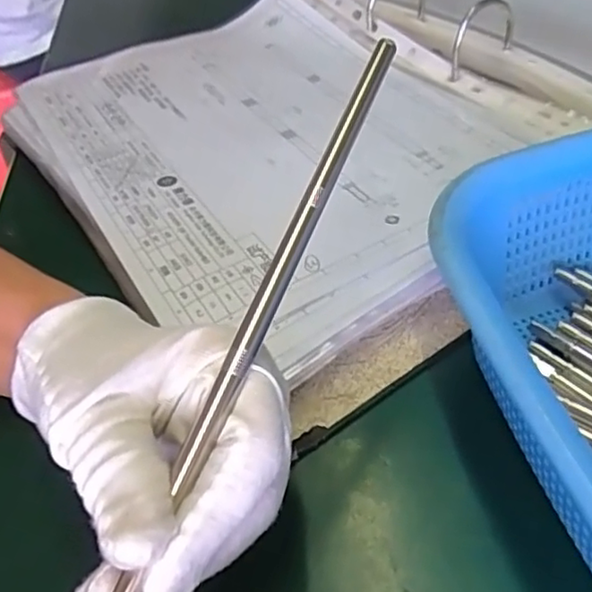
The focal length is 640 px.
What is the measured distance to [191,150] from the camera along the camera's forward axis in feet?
1.247

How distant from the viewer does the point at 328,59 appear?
0.438 m

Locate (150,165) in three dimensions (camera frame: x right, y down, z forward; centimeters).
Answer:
(-8.0, -7.3, 37.1)

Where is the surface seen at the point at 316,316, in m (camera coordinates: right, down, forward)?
(0.010, 0.009, 0.271)

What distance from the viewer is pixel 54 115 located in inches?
16.18

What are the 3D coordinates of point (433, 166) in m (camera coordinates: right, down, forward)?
(0.075, -0.070, 0.342)

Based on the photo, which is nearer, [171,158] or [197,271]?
[197,271]

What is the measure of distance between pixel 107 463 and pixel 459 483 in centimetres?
13.9

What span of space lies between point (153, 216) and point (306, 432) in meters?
0.145

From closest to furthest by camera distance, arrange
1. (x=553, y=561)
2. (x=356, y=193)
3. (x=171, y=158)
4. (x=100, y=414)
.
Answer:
(x=100, y=414) → (x=553, y=561) → (x=356, y=193) → (x=171, y=158)

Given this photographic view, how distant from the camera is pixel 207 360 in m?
0.196

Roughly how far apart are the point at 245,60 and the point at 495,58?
0.172 m

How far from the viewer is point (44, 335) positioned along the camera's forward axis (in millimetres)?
229

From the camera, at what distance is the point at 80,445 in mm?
176

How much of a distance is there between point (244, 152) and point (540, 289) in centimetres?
18.2

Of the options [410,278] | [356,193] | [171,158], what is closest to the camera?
[410,278]

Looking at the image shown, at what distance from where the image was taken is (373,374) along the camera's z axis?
0.904 feet

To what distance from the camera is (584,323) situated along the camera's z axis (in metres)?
0.260

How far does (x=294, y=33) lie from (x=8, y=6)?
74.3 centimetres

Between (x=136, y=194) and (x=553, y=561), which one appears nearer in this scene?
(x=553, y=561)

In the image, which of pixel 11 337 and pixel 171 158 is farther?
pixel 171 158

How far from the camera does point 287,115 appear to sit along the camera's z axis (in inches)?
15.57

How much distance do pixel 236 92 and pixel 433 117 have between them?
131 millimetres
